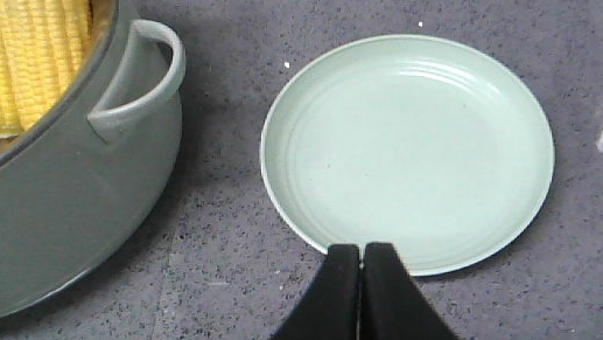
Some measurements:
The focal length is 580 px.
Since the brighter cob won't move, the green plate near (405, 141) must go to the left in the image to meet it.
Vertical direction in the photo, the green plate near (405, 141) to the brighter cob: up.
